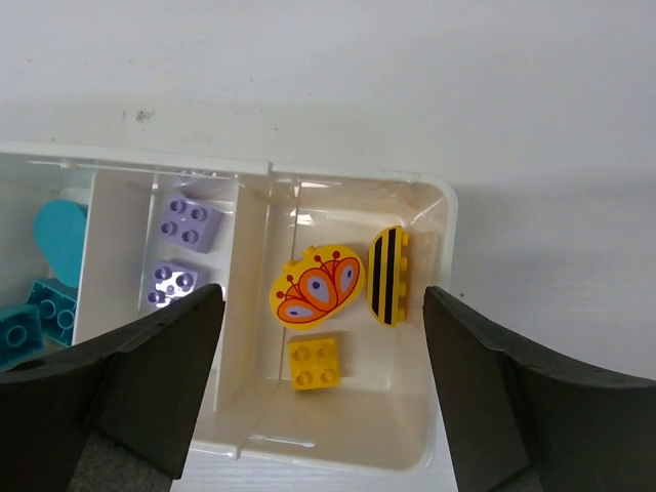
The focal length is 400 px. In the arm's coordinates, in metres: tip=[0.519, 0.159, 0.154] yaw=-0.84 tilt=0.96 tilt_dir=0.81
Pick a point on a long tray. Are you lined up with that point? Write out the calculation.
Long tray: at (338, 456)
Going straight down, the gripper lands at: (348, 287)
Offset right in the picture ≈ 0.001 m
Offset up in the picture ≈ -0.080 m
Picture right, in the arm's axes = (cos(yaw), sin(yaw)) = (cos(-0.84), sin(-0.84)) = (0.667, -0.745)
Picture up, in the arm's axes = (-sin(yaw), cos(yaw)) = (0.745, 0.667)
Move = offset right × picture right + offset up × picture up = 0.001 × (0.667, -0.745) + (-0.080) × (0.745, 0.667) = (-0.059, -0.054) m
Target = tip + move = (0.519, 0.159) + (-0.059, -0.054) = (0.460, 0.105) m
Length of the move = √((-0.059)² + (-0.054)²) = 0.080 m
Lined up (within 0.02 m)? 0.080 ≥ 0.02, so no
